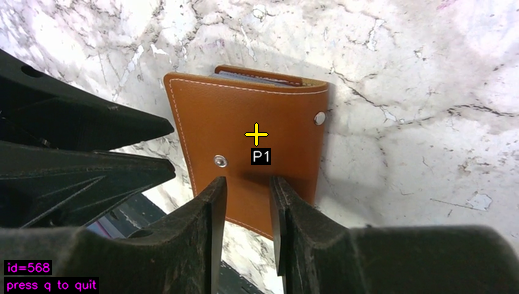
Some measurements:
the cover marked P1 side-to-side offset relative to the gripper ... right: 5 millimetres
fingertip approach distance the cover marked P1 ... 10 millimetres
